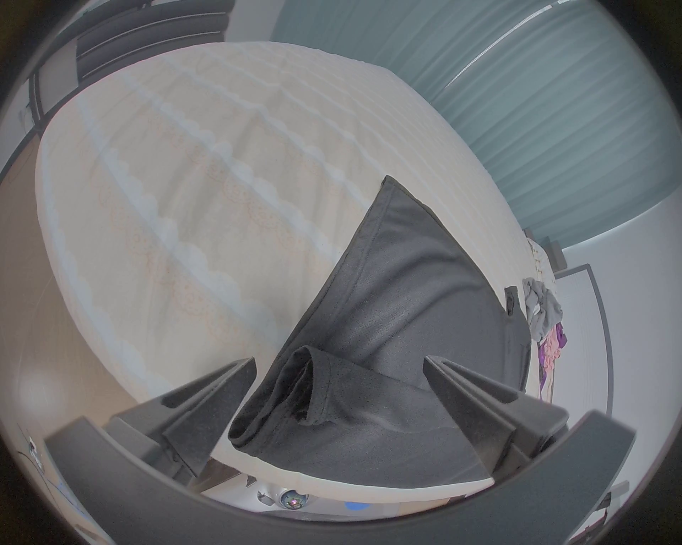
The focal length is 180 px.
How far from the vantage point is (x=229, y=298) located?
0.349ft

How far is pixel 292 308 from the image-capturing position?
0.12 meters

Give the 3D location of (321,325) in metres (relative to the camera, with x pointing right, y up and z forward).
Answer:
(-0.012, -0.036, 0.122)

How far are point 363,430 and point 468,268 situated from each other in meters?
0.26

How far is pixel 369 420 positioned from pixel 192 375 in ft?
0.41

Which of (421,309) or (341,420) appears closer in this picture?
(341,420)

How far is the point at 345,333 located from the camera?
0.13 metres

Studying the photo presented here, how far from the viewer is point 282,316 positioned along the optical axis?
120mm

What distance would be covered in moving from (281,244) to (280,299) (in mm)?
41

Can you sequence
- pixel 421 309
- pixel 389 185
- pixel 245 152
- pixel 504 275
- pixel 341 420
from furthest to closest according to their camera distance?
pixel 504 275
pixel 389 185
pixel 421 309
pixel 245 152
pixel 341 420

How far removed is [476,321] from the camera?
0.23 meters

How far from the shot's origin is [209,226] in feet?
0.36

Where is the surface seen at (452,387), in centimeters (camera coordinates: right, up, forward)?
(4.8, -4.9, 6.3)

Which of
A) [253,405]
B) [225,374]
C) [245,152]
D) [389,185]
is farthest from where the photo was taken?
[389,185]

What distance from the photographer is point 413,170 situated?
0.893 ft

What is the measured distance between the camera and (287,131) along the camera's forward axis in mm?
166

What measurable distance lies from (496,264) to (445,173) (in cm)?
24.5

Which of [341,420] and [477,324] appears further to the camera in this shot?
[477,324]

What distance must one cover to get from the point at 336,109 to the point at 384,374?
0.35 meters

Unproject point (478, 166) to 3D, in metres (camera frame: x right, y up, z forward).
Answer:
(0.744, 0.565, 0.750)

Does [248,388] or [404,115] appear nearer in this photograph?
[248,388]

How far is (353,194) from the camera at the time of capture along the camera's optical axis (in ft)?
0.60

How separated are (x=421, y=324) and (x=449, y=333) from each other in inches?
2.06
